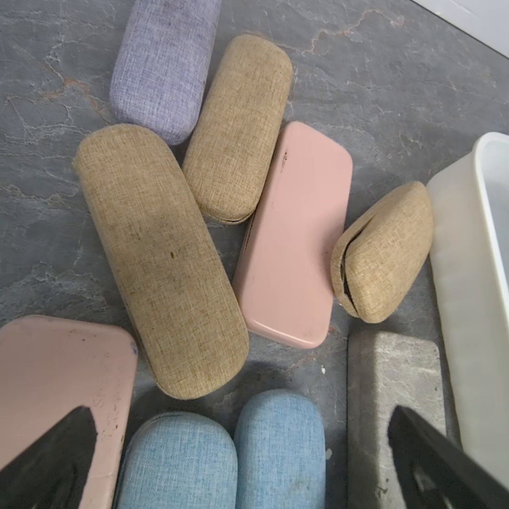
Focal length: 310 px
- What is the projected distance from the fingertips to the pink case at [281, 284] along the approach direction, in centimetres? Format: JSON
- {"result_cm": 11.2}
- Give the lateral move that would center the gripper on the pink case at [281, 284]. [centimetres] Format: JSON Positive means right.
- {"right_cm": 2.6}
